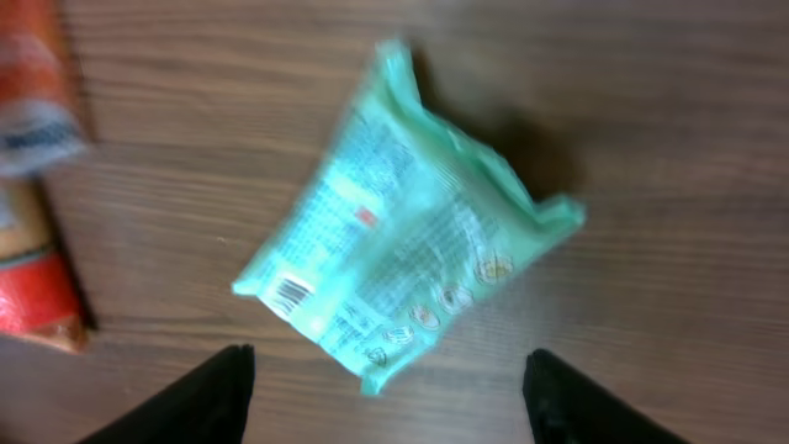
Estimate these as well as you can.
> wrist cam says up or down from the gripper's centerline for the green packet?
up
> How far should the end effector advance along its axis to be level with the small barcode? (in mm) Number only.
56
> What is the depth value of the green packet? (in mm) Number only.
130
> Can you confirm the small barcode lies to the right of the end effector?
nope
